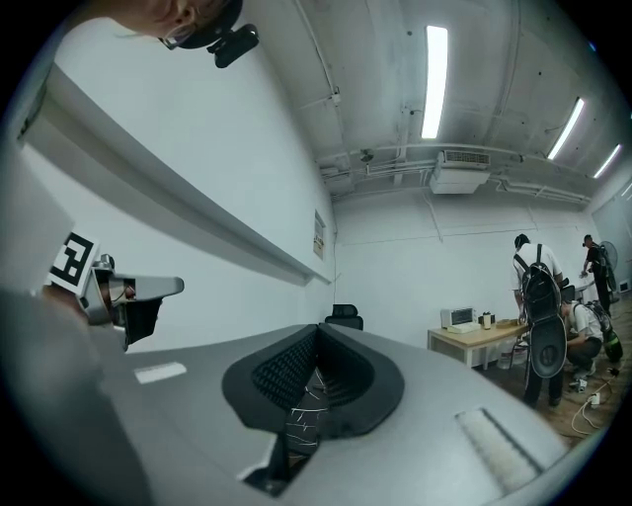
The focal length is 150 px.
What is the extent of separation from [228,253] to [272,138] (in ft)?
2.816

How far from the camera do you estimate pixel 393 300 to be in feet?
6.210

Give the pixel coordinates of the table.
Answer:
(478, 337)

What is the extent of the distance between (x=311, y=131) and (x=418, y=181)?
2.011 meters

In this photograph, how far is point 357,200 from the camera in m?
2.603

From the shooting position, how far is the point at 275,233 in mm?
898

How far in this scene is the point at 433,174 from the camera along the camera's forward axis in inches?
73.86

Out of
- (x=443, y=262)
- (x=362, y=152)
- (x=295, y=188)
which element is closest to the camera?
(x=295, y=188)

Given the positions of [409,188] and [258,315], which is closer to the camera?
[258,315]

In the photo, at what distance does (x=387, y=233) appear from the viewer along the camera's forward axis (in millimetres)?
2238

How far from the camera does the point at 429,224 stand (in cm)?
205.1

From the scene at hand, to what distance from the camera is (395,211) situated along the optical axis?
7.560 ft

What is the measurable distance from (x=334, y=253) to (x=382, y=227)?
35.28 inches

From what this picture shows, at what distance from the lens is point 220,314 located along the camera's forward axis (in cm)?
62.9

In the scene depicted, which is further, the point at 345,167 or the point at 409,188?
the point at 409,188

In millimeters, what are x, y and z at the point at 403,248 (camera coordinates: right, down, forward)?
(1298, -37, 2084)

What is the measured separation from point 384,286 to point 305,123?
2.378 m

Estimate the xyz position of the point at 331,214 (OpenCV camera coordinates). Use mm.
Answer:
(228, -607, 2464)
